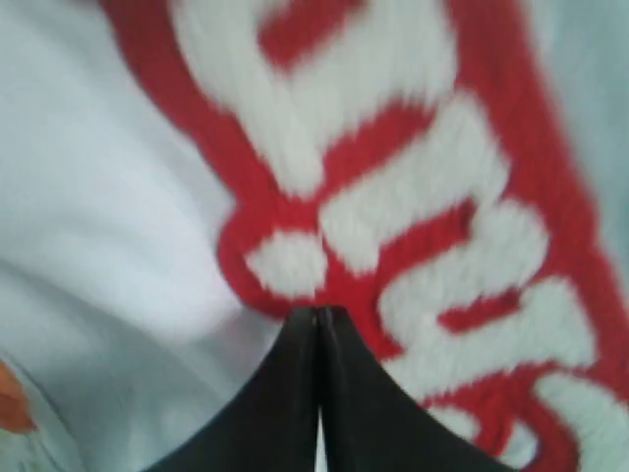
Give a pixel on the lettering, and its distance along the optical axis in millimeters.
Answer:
[412, 197], 124 millimeters

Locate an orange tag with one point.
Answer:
[9, 405]

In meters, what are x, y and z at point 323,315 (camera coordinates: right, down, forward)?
(0.003, 0.023, 0.110)

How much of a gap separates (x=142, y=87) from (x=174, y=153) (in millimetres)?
18

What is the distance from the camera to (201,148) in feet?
0.409

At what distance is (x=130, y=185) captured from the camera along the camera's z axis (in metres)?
0.133

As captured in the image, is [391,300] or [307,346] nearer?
[307,346]

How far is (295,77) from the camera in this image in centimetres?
11.3

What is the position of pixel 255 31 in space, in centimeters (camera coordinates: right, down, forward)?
(-1.3, -4.1, 10.9)

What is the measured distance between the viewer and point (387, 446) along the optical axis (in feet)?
0.207

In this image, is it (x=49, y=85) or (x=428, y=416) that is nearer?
(x=428, y=416)

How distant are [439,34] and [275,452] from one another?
86 millimetres

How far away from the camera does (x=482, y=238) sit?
0.127 metres

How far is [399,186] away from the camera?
0.123 meters

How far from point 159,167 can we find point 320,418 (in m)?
0.075

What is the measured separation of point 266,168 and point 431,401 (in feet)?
0.310

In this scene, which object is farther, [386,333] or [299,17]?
[386,333]

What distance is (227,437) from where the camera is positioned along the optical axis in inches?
2.60

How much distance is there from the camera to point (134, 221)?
0.452 ft
